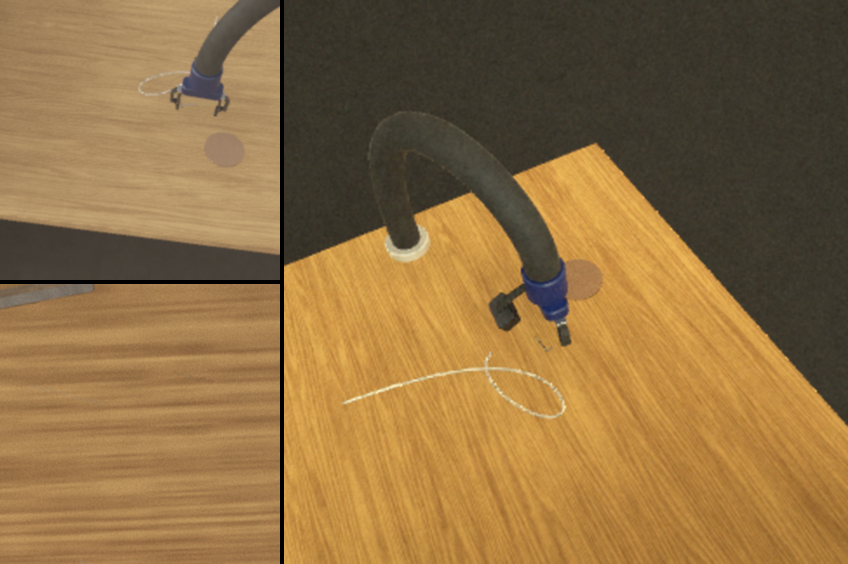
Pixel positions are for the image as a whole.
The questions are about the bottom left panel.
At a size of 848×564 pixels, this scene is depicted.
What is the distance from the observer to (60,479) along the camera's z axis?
4.86 inches

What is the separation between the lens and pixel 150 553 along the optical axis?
0.443 feet

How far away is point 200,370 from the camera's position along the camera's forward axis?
4.35 inches

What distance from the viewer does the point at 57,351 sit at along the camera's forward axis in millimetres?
108

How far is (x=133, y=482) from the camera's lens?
0.124 m

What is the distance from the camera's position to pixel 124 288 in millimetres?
102

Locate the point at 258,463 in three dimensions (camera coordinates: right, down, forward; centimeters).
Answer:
(2.3, 0.8, 12.2)

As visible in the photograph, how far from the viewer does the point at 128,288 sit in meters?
0.102

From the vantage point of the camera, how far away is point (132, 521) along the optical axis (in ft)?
0.426

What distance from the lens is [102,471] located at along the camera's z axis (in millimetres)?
122
